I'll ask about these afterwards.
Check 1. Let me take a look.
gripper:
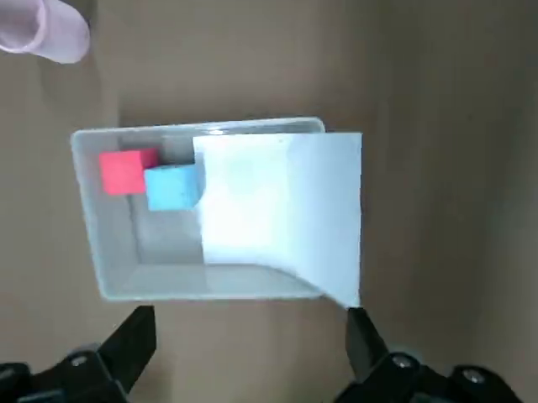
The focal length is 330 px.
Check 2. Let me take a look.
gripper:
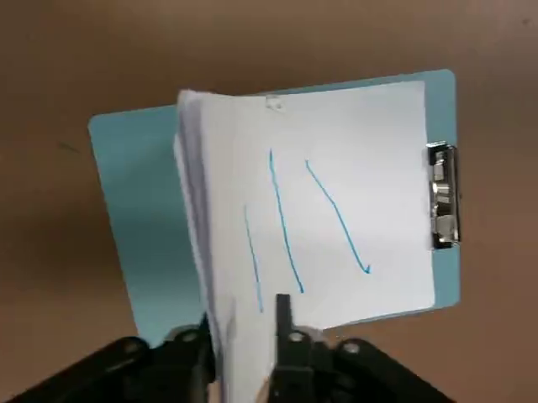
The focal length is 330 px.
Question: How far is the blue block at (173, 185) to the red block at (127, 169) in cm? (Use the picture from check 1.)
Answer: About 6.8 cm.

